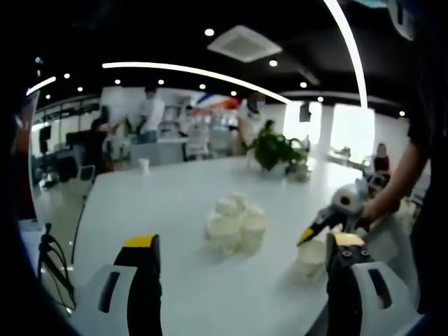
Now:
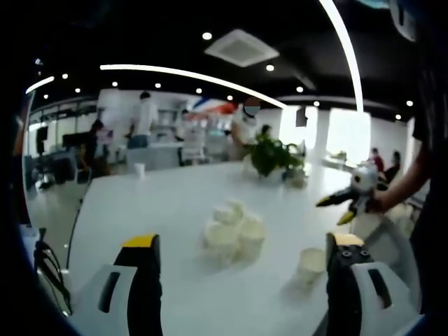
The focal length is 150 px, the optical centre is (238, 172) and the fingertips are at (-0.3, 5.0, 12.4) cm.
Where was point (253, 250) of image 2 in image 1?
[254, 242]
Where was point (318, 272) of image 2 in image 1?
[317, 264]
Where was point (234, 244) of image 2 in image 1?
[235, 236]
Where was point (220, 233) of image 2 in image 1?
[222, 225]
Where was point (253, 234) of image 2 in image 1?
[254, 226]
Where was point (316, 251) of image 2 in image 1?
[315, 243]
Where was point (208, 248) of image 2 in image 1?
[211, 240]
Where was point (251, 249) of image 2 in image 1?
[252, 241]
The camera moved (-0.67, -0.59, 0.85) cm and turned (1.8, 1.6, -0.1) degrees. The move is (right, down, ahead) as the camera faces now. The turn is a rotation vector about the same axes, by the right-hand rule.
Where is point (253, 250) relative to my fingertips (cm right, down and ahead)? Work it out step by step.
Match in image 1: (254, 242)
Lens distortion: small
Without the rotation = (254, 242) rotated by (-1.8, -1.6, 0.1) degrees = (250, 248)
Shift in x = 250 − 253 = -3 px, too small to triangulate
Depth by eye ≈ 31.3 cm
Right of the camera ≈ 3.4 cm
Down from the camera ≈ 18.3 cm
From the fingertips = (right, down, depth) − fingertips = (3.4, 18.3, 31.3) − (-0.3, 5.0, 12.4) = (3.7, 13.3, 18.9) cm
Is that point where the fingertips would close? no
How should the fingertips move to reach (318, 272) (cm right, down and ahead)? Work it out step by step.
Match in image 1: (317, 264)
Lens distortion: too large to triangulate
Depth by eye ≈ 19.1 cm
Right of the camera ≈ 13.9 cm
Down from the camera ≈ 17.6 cm
From the fingertips = (right, down, depth) − fingertips = (13.9, 17.6, 19.1) − (-0.3, 5.0, 12.4) = (14.2, 12.6, 6.7) cm
Is that point where the fingertips would close? no
